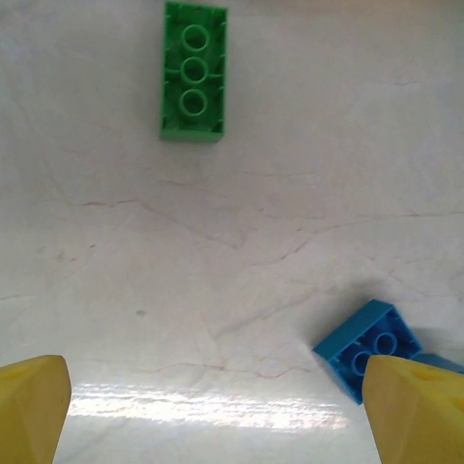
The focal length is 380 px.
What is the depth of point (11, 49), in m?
0.190
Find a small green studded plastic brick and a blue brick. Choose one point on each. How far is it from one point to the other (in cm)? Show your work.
Small green studded plastic brick: at (196, 28), depth ≈ 18.5 cm
Blue brick: at (377, 331), depth ≈ 20.5 cm
Difference across the image ≈ 18.2 cm
Depth difference = 20.5 - 18.5 = 2.0 cm
Total distance = sqrt(difference across the image^2 + depth difference^2) = sqrt(18.2^2 + 2.0^2) = 18.3 cm
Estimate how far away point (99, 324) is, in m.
0.198
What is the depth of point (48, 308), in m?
0.194
